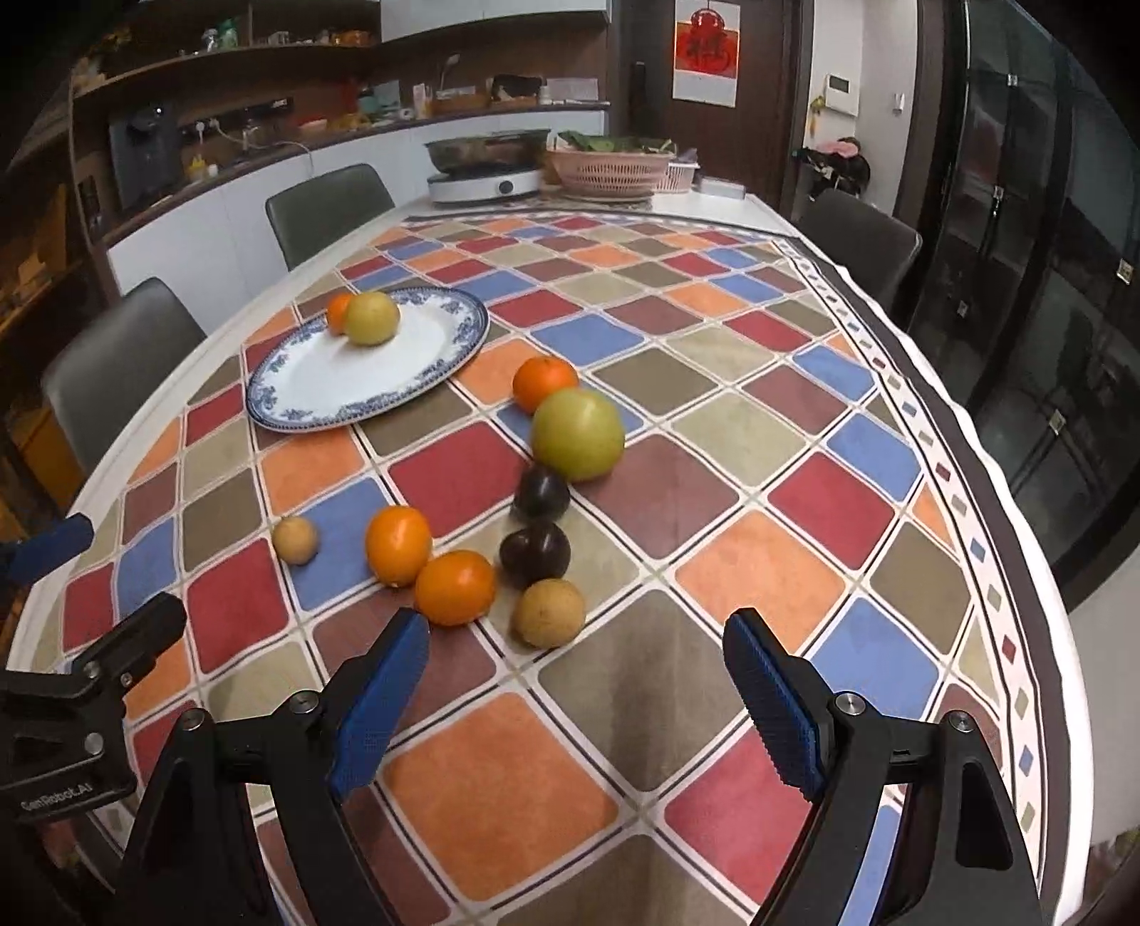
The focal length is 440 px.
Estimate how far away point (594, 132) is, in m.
1.417
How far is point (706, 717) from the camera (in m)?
0.152
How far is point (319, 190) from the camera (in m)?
0.709
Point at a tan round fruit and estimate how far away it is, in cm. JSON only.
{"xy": [548, 618], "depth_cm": 16.0}
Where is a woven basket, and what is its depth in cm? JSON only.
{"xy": [599, 175], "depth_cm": 63.4}
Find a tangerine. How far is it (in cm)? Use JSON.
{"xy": [397, 538], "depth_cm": 17.9}
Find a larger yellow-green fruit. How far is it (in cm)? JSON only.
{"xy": [576, 429], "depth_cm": 20.7}
